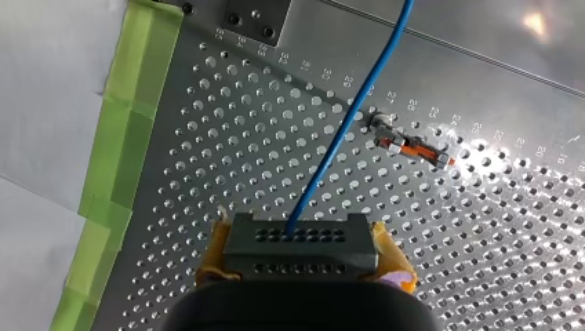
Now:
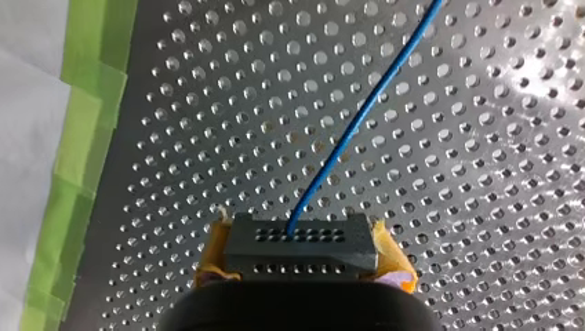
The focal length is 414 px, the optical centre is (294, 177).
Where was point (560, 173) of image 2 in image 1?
[454, 282]
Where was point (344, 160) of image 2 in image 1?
hidden
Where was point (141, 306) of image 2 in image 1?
out of view
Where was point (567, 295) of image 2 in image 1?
out of view
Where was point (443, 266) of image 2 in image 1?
out of view
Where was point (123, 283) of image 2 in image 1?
out of view
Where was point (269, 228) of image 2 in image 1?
on the gripper
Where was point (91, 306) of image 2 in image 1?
out of view
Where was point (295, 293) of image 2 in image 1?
on the gripper
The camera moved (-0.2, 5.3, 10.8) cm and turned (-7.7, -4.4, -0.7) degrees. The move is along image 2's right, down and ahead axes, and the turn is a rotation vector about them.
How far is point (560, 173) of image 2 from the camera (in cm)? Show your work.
Same point in image 1: (454, 282)
Lens distortion: small
Corrected for the turn = (454, 282) rotated by (7.7, 4.4, 0.7) degrees = (486, 229)
Disparity in x = 486 - 560 = -74 px
Pixels from centre = 486 - 294 = 192 px
Depth = (focal length · move right - pixels from centre · move ahead) / disparity = (414 · (-0.2) - 192 · 10.8) / (-74) = (-82.8 - 2073.6) / (-74) = -2156.4 / (-74) = 29.1 cm
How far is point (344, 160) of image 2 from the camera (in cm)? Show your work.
Same point in image 1: hidden, so can't triangulate
Estimated depth ≈ 31.0 cm
